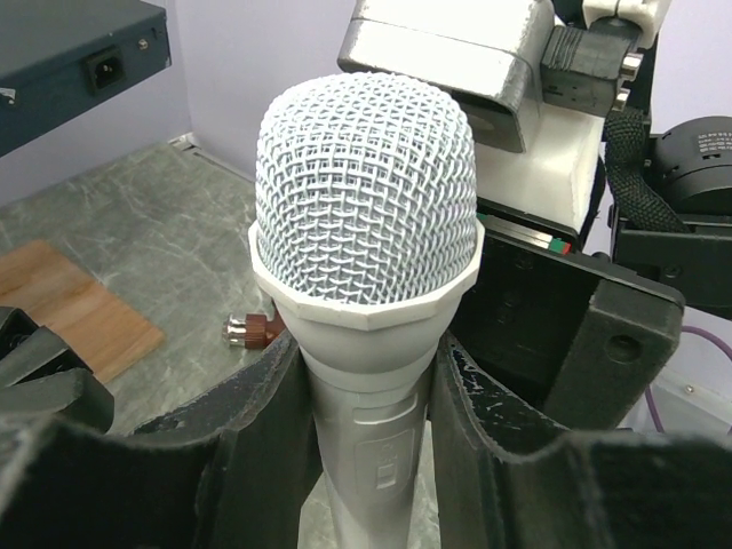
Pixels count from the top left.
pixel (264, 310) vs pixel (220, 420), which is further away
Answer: Probably pixel (264, 310).
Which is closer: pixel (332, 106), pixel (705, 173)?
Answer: pixel (332, 106)
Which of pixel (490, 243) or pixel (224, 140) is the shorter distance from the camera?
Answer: Pixel (490, 243).
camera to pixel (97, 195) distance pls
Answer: Somewhere near 70.0 centimetres.
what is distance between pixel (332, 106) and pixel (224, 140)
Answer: roughly 80.3 centimetres
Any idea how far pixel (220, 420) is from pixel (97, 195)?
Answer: My estimate is 72.2 centimetres.
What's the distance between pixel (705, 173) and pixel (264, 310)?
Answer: Around 48.9 centimetres, point to point.
